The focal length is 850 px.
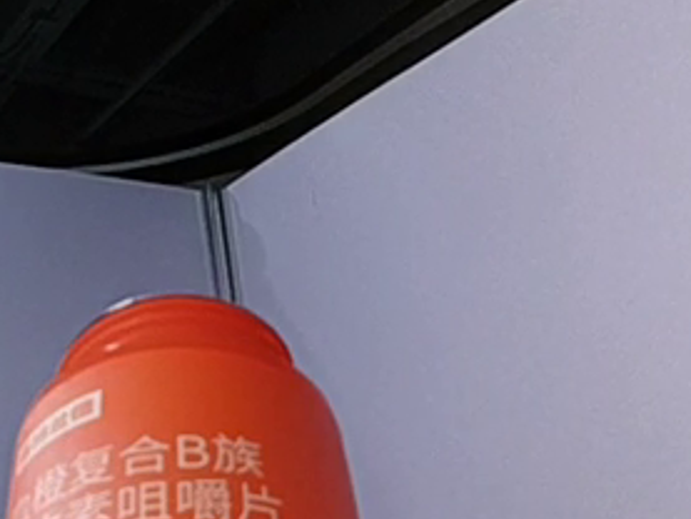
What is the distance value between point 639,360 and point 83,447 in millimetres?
717

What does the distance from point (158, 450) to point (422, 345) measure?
33.30 inches

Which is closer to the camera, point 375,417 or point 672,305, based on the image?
point 672,305

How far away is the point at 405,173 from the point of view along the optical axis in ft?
3.17

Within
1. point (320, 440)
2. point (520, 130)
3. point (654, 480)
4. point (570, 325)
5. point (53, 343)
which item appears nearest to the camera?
point (320, 440)

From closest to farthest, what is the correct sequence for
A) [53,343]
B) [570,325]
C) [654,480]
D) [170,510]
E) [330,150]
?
[170,510]
[654,480]
[570,325]
[53,343]
[330,150]

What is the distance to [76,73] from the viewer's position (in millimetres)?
2961

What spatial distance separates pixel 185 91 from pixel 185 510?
3269mm

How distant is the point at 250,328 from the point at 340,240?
90.7 cm

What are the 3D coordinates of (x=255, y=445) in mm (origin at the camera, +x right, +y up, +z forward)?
(-11, -23, 101)

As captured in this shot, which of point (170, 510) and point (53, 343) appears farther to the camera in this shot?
point (53, 343)

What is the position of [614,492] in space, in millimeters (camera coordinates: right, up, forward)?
(255, -208, 743)

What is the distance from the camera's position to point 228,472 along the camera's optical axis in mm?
96

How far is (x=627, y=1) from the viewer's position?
773mm

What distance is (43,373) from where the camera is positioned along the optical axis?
0.94m

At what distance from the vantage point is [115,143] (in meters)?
3.42

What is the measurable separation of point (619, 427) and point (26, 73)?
2.60m

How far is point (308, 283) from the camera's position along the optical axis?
3.512ft

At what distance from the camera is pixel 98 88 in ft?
10.05

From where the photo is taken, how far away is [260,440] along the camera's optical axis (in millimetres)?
103

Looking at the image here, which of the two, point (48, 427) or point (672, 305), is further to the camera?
point (672, 305)

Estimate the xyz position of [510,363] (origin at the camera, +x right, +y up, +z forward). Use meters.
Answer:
(0.168, -0.102, 0.849)

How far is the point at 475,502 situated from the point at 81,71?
2551 mm
